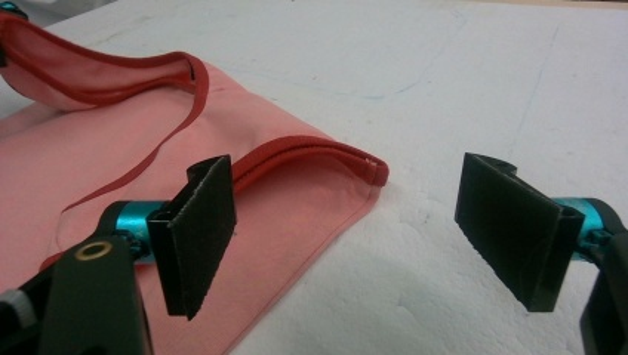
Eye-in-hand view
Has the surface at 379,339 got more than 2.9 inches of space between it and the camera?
Yes.

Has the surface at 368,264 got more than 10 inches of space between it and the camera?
No.

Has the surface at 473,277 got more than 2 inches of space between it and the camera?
Yes.

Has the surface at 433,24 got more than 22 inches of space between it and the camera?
No.

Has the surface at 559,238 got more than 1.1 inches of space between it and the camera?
Yes.

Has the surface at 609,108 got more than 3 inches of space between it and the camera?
Yes.

